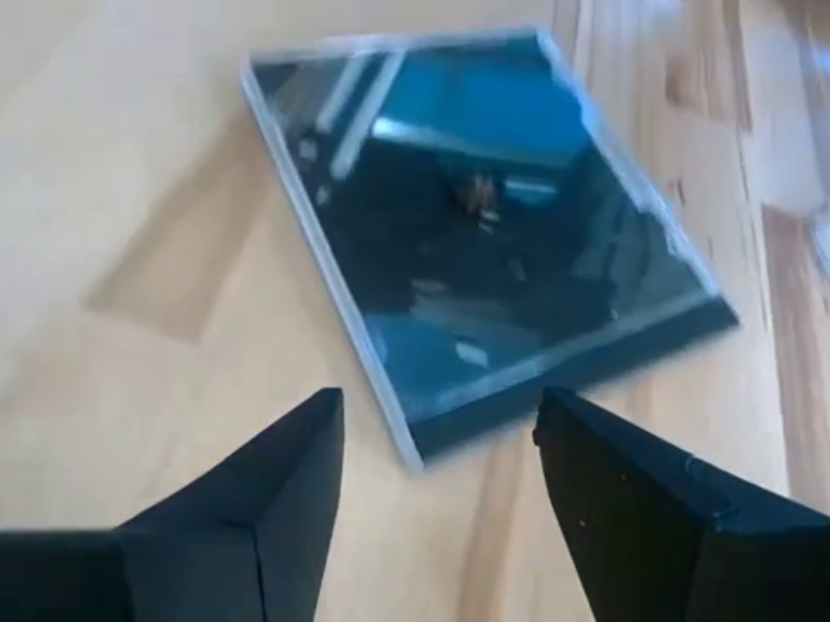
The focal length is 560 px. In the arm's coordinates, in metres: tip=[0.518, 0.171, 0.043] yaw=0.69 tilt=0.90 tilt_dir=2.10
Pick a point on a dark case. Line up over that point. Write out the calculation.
Dark case: at (495, 225)
Spot straight below the gripper: (399, 467)
Offset right in the image: about 0.033 m
Offset up in the image: about 0.082 m
Image right, in the arm's axes = (cos(yaw), sin(yaw)) = (cos(0.69), sin(0.69)) = (0.771, 0.637)
Image up, in the arm's axes = (-sin(yaw), cos(yaw)) = (-0.637, 0.771)
Move = offset right * image right + offset up * image up = 0.033 * (0.771, 0.637) + 0.082 * (-0.637, 0.771) = (-0.027, 0.084) m
New position = tip + move = (0.518, 0.171) + (-0.027, 0.084) = (0.491, 0.255) m
Length of the move = sqrt((-0.027)^2 + 0.084^2) = 0.088 m
Lined up already (within 0.02 m)? 0.088 >= 0.02, so no
